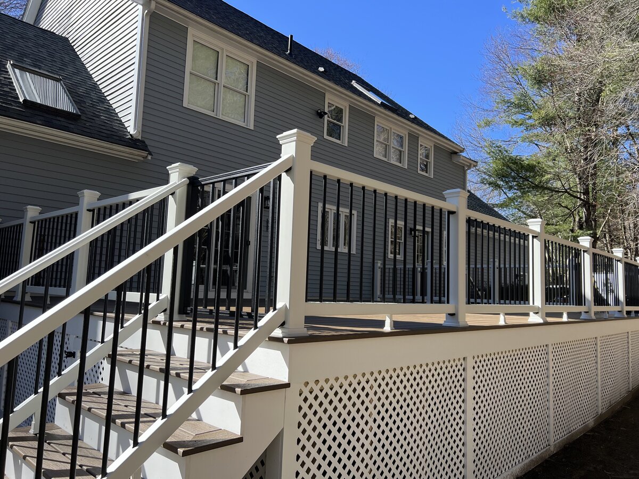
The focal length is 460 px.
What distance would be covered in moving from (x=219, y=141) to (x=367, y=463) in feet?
23.5

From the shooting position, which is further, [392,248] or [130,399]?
[392,248]

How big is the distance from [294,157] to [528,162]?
52.9ft

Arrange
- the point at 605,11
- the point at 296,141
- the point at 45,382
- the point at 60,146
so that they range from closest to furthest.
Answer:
the point at 45,382, the point at 296,141, the point at 60,146, the point at 605,11

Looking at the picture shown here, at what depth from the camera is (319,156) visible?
10656mm

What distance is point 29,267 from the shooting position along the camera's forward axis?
290cm

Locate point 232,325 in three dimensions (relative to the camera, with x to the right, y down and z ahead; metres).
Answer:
(-0.60, 0.59, 3.19)

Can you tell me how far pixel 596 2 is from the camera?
10.8 m

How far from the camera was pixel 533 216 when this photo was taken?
1898cm

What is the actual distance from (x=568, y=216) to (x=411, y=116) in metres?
7.97

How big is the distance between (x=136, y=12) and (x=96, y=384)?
707 cm

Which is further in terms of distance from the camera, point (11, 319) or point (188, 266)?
point (11, 319)

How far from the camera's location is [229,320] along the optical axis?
3.65 m

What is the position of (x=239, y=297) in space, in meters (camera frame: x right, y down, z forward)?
(-0.42, 0.30, 2.45)

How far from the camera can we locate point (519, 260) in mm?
4555

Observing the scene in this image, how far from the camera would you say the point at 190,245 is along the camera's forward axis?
10.9ft

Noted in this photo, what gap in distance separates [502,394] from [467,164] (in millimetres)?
12110

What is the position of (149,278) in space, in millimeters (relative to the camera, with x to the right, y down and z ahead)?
(-658, 150, 1804)

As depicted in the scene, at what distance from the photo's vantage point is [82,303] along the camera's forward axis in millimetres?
1645

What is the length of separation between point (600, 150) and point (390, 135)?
20.7 feet

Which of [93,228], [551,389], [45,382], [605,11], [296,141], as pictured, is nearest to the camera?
[45,382]

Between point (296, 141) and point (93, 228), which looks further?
point (93, 228)

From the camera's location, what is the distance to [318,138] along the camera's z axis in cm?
1052
